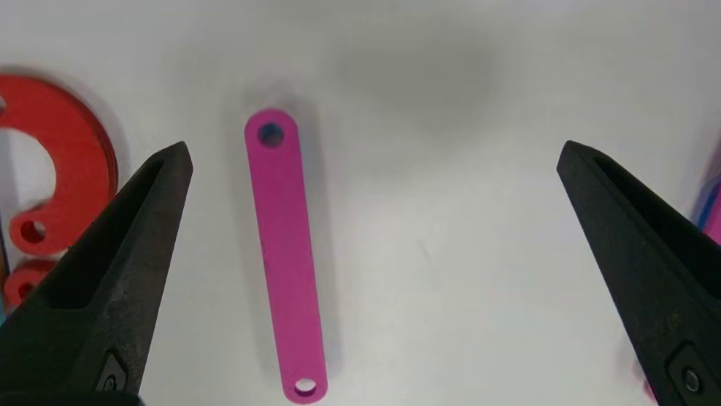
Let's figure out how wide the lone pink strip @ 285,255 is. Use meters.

0.020

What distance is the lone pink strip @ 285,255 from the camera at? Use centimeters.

18.9

